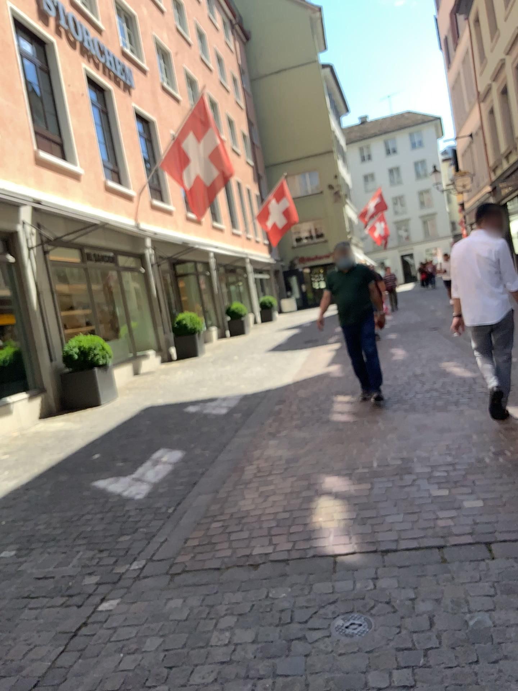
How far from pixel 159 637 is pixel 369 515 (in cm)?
132

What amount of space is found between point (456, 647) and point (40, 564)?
7.76ft

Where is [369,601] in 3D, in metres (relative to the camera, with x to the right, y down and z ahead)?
(0.44, 1.04, 2.35)

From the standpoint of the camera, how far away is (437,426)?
4.62 metres

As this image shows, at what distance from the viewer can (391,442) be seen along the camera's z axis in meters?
4.42

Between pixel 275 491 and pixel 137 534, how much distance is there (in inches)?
36.3

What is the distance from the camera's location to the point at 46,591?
9.83 feet

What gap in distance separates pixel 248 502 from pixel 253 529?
453 millimetres

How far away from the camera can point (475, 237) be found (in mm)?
4508

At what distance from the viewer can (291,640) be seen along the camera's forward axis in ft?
7.18

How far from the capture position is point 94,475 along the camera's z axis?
196 inches

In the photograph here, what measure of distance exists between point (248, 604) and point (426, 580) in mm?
759

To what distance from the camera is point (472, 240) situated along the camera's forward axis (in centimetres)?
454

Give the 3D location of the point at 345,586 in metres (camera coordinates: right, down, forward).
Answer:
(0.37, 1.04, 2.51)

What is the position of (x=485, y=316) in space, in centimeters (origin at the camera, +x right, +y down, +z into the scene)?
(172, -21, 446)

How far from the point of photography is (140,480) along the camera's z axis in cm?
463

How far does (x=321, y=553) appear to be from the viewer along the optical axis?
287cm
